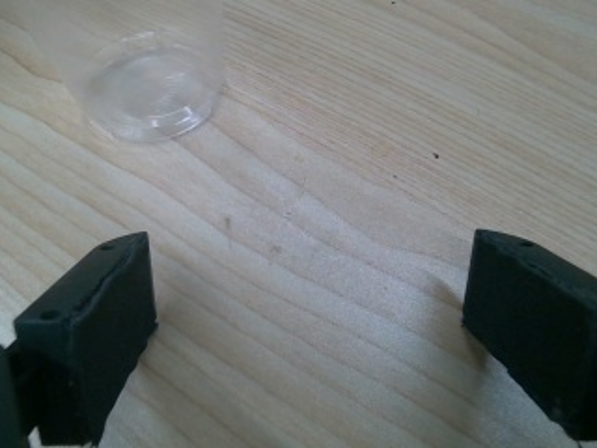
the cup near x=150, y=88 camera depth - 13.2 cm.
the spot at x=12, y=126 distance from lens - 12.7 cm.
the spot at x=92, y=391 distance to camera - 6.0 cm.
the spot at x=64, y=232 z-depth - 11.0 cm.
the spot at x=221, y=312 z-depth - 10.1 cm.
